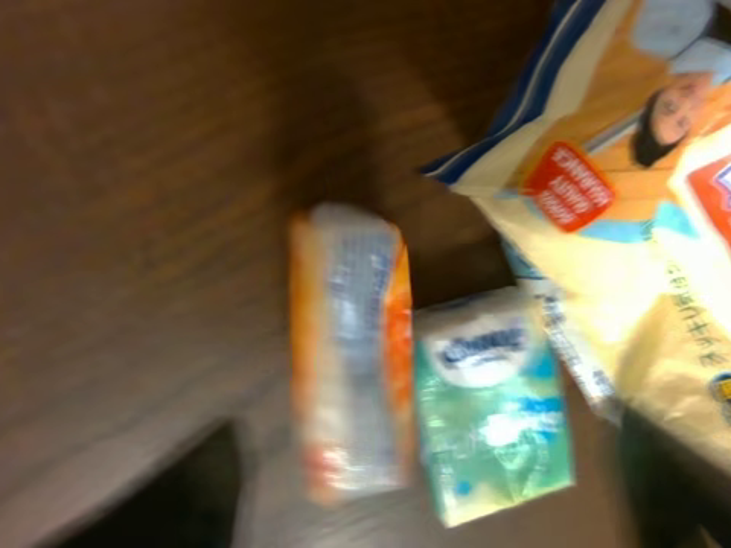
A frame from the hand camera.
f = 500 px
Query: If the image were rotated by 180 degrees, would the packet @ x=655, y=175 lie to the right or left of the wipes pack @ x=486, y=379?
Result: left
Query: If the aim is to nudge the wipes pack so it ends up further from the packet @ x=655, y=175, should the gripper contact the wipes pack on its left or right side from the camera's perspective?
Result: right
